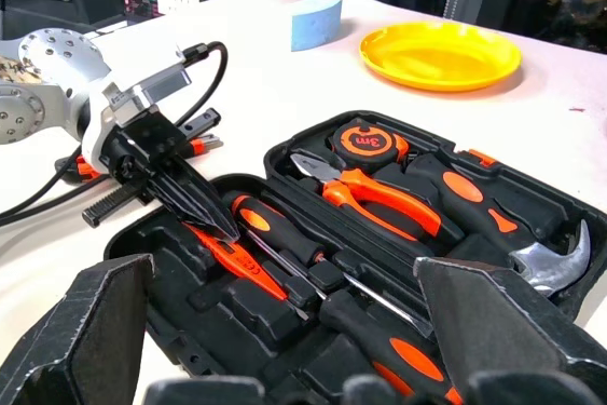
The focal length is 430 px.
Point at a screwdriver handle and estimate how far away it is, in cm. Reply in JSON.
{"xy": [397, 360], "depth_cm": 22.7}
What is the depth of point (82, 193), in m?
0.381
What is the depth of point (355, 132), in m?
0.375
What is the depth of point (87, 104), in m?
0.290
